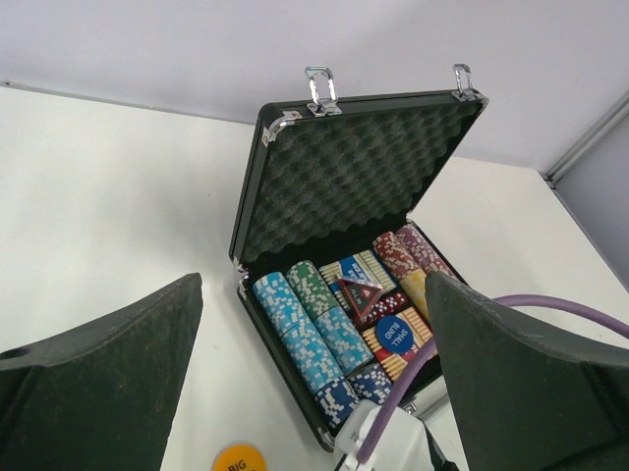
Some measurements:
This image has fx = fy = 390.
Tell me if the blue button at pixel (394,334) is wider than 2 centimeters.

yes

